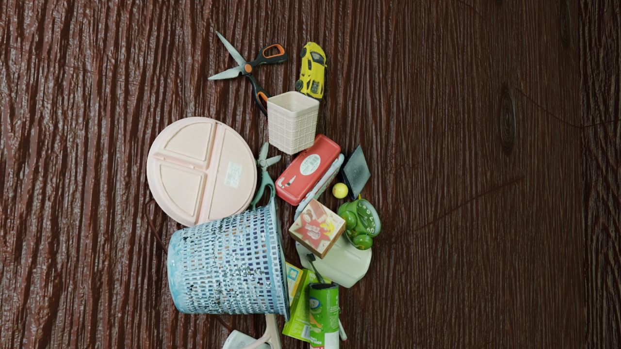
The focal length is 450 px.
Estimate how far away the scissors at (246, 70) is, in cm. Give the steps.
Edges: (215, 32), (287, 58)
Real size across the line of sight ≈ 17.1 cm
Size in pixels = √((287 − 215)² + (58 − 32)²) = 77 px
Distance from the camera = focal length × real size ÷ size in pixels = 450 × 17.1 ÷ 77 = 99.9 cm
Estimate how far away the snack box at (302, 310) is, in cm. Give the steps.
Edges: (314, 272), (292, 337)
Real size across the line of sight ≈ 16.3 cm
Size in pixels = √((314 − 292)² + (337 − 272)²) = 69 px
Distance from the camera = focal length × real size ÷ size in pixels = 450 × 16.3 ÷ 69 = 106.3 cm
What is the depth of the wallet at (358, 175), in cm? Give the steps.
Edges: (360, 144), (352, 199)
Real size across the line of sight ≈ 14.7 cm
Size in pixels = √((360 − 352)² + (199 − 144)²) = 56 px
Distance from the camera = focal length × real size ÷ size in pixels = 450 × 14.7 ÷ 56 = 118.1 cm
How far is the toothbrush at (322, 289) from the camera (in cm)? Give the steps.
Edges: (313, 254), (317, 316)
Real size across the line of sight ≈ 15.0 cm
Size in pixels = √((317 − 313)² + (316 − 254)²) = 62 px
Distance from the camera = focal length × real size ÷ size in pixels = 450 × 15.0 ÷ 62 = 108.9 cm
